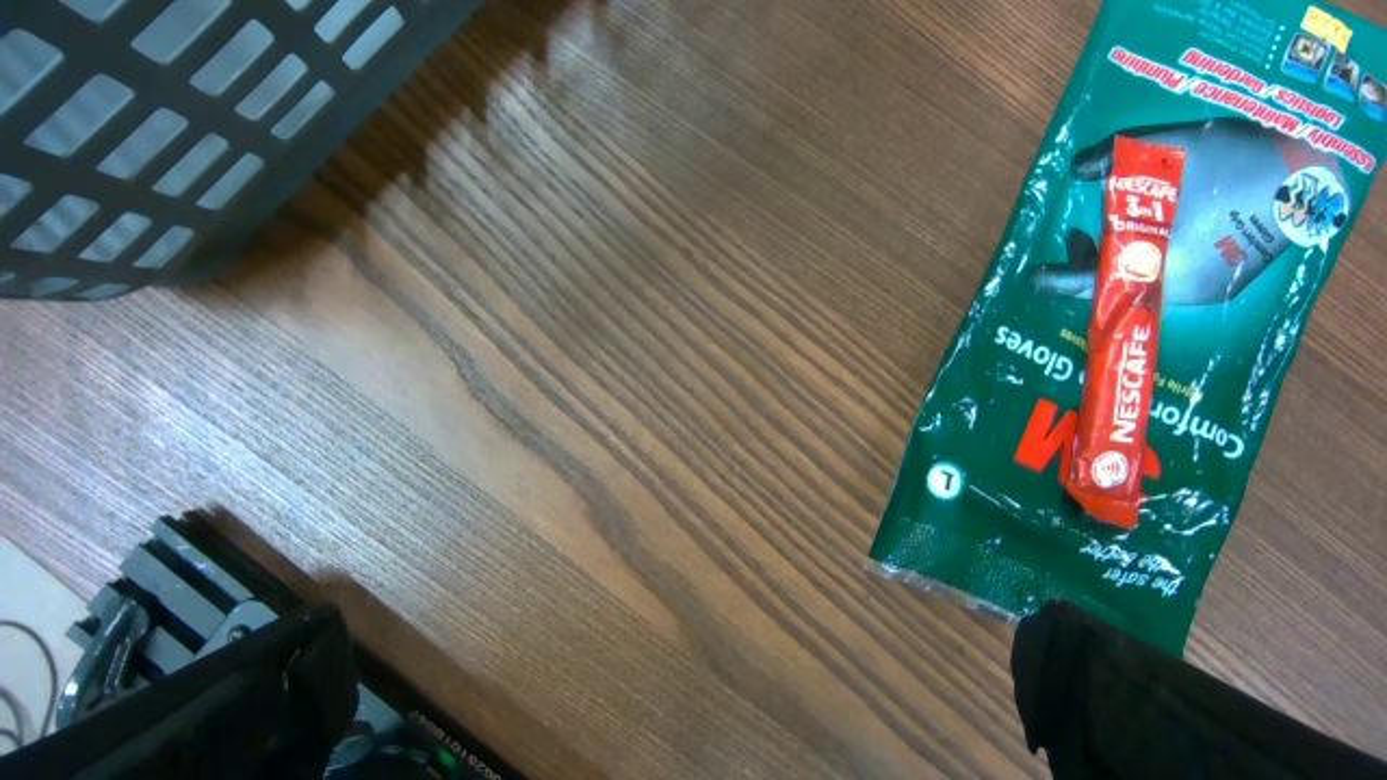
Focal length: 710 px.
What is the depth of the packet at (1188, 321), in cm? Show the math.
True size ≈ 12.9 cm
Endpoints: (999, 245), (1290, 363)
Apparent size = √((1290 - 999)² + (363 - 245)²) = 314 px
Distance = focal length · true size / apparent size = 710 · 12.9 / 314 = 29.2 cm
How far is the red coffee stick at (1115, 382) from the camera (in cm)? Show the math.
True size ≈ 15.4 cm
Endpoints: (1098, 518), (1146, 144)
Apparent size = √((1146 - 1098)² + (518 - 144)²) = 377 px
Distance = focal length · true size / apparent size = 710 · 15.4 / 377 = 29.0 cm
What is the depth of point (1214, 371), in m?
0.285
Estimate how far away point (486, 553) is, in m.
0.296
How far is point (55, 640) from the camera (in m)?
0.292
